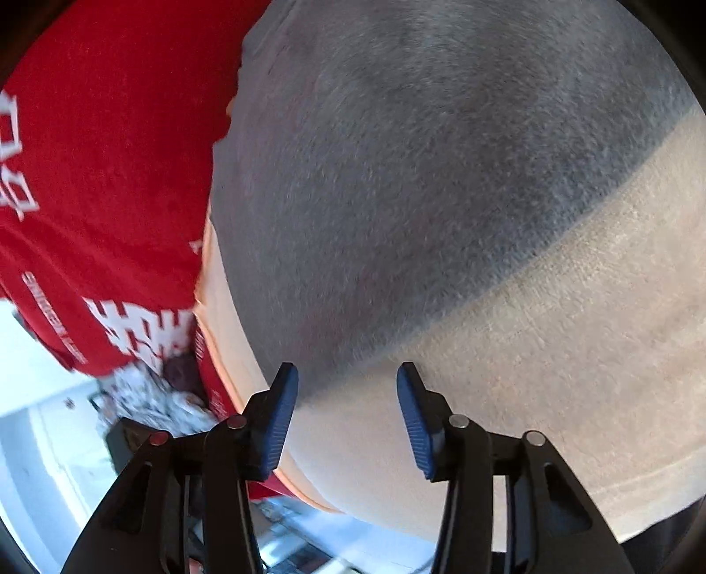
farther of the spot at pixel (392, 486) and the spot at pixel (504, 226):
The spot at pixel (392, 486)
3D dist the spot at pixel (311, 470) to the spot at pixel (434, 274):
28.0 cm
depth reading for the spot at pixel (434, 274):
10.7 cm
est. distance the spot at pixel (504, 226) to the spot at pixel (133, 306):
60.3 cm
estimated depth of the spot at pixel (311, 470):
27.6 cm
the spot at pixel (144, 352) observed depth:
58.3 cm
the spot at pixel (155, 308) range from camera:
45.8 cm
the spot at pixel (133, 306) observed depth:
42.9 cm
